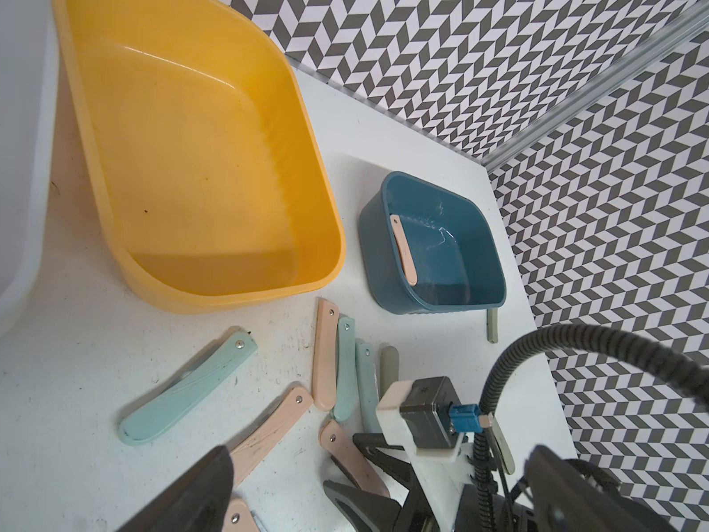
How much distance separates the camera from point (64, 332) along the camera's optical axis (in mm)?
188

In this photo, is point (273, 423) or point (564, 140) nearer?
point (273, 423)

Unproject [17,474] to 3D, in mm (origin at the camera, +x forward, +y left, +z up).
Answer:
(159, 181, -104)

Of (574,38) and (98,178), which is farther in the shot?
(574,38)

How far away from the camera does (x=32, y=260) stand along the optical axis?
5.61 inches

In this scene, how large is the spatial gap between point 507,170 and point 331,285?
2.130 ft

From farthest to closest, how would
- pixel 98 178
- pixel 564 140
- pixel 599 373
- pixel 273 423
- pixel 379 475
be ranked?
pixel 564 140 → pixel 599 373 → pixel 379 475 → pixel 273 423 → pixel 98 178

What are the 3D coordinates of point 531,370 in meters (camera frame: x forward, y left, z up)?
(0.569, -0.347, -0.192)

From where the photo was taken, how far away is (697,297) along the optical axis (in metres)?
0.52

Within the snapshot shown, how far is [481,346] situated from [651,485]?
0.47 meters

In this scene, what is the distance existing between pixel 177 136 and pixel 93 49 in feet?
0.25

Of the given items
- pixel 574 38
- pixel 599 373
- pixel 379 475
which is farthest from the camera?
pixel 599 373

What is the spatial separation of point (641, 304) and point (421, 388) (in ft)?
2.14

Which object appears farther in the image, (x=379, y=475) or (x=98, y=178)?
(x=379, y=475)

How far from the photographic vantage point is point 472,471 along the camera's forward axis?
186 mm

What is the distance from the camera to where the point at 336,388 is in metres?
0.29

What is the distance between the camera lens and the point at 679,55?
1.761 feet

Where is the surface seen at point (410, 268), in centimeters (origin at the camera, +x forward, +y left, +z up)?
(40.9, -7.9, -0.5)

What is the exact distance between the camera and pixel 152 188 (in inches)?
9.67

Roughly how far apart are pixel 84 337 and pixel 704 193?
86.4 centimetres

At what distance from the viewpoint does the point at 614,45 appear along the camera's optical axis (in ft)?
1.78

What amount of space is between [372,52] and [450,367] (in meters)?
0.45

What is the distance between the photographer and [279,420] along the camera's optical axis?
244 millimetres
